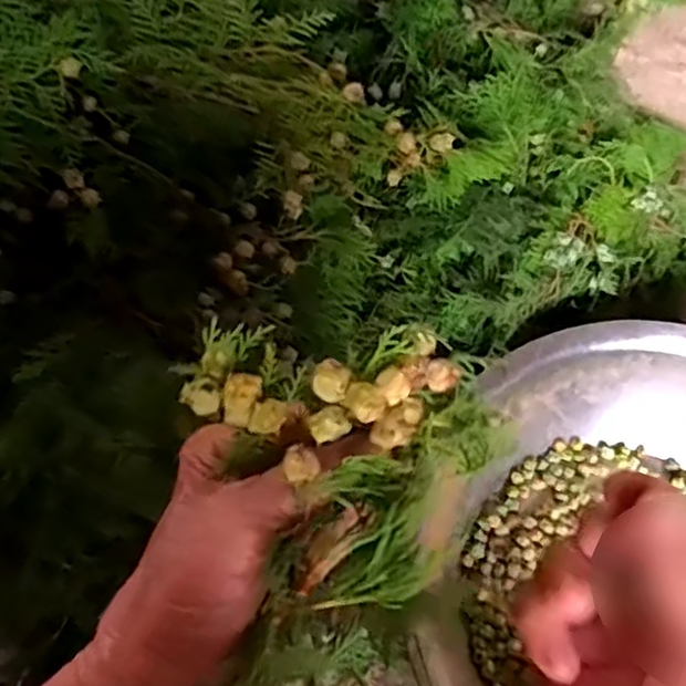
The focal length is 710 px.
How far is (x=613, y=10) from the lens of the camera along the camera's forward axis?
73.7 cm

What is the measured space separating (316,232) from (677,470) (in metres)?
0.48

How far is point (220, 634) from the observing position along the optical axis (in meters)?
0.24

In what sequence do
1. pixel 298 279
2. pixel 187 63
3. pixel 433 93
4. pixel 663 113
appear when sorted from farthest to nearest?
pixel 663 113, pixel 433 93, pixel 298 279, pixel 187 63

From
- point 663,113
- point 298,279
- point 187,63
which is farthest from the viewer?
point 663,113

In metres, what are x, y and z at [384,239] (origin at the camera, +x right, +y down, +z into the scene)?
(0.039, -0.098, 0.679)

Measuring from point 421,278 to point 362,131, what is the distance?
0.21m

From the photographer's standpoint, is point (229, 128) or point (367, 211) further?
point (367, 211)

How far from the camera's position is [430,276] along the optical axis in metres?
0.68

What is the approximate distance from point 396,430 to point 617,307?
0.59 m

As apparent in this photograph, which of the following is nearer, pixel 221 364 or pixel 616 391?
pixel 221 364

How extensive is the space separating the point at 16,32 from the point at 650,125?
0.67 m

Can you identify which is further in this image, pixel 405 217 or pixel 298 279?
pixel 405 217

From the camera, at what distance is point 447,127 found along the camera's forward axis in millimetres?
585

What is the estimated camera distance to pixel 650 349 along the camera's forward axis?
0.66 meters

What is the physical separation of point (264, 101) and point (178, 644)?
407 mm

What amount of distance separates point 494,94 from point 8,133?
40.2cm

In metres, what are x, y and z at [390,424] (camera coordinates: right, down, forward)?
(0.015, 0.026, 0.232)

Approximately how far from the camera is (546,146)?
0.68 meters

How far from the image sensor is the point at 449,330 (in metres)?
0.69

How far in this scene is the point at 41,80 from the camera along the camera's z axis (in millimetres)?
457

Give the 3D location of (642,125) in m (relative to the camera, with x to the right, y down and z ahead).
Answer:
(0.336, -0.244, 0.800)

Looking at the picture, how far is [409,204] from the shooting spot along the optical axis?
662mm
